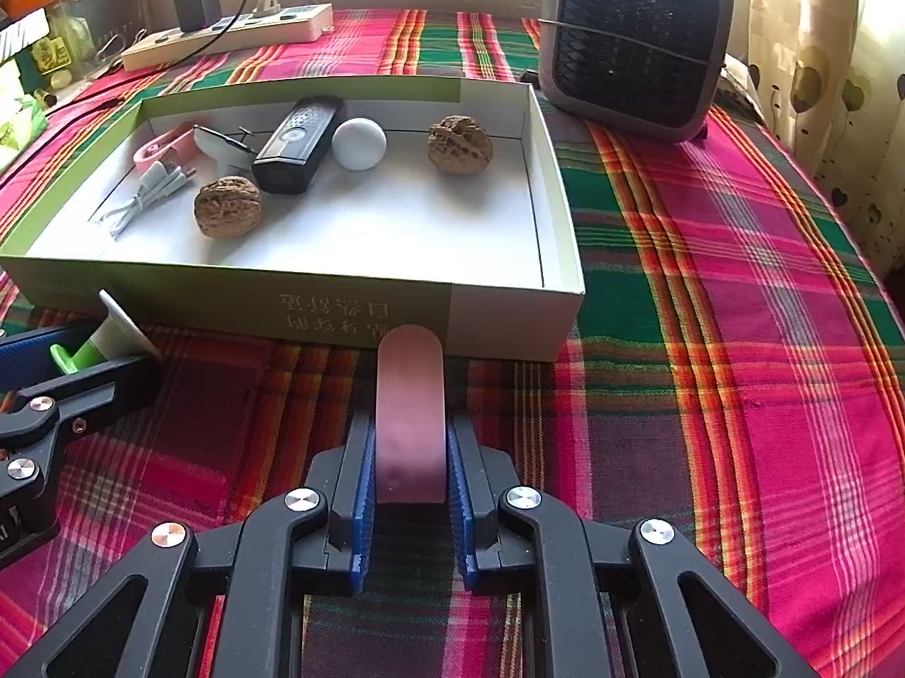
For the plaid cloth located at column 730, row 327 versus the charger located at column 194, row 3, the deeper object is the charger.
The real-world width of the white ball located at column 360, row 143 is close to 26 millimeters.
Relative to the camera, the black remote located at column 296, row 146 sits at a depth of 185 millimeters.
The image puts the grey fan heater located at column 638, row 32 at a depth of 186 millimeters.
